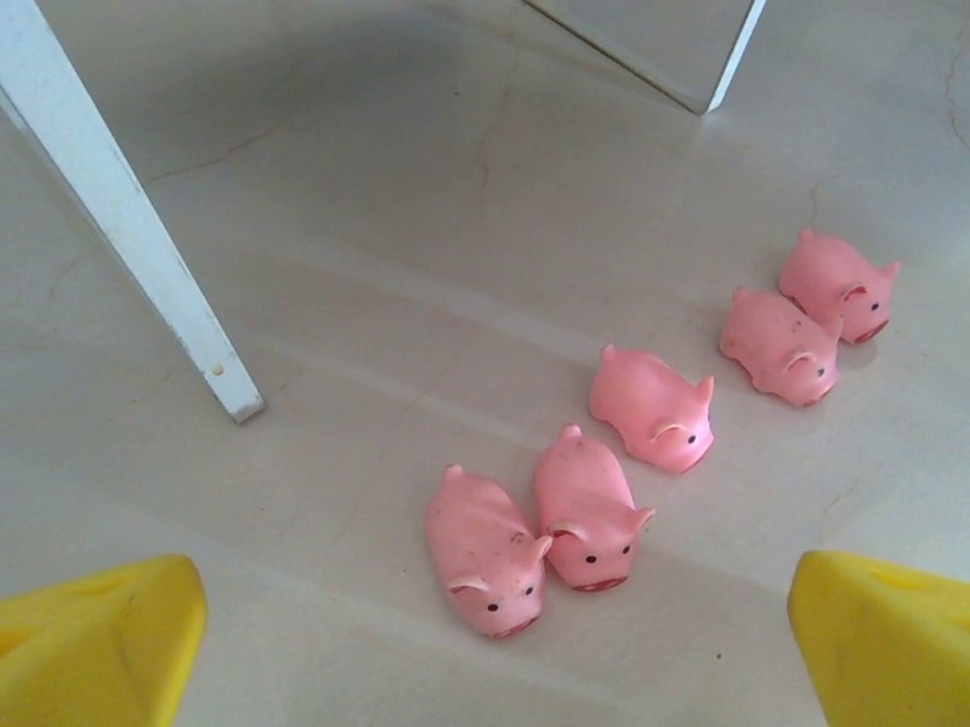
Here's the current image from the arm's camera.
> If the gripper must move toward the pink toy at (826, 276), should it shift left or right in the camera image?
right
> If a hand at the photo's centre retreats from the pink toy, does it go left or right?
left
